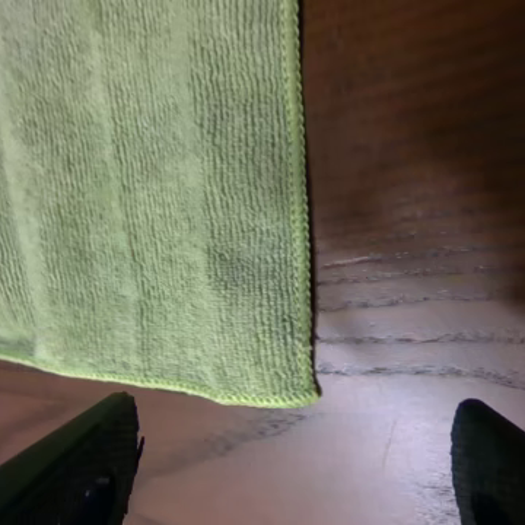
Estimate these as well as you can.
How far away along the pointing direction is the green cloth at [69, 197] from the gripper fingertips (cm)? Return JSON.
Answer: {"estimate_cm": 9.0}
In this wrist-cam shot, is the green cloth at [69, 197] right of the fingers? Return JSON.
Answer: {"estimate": false}
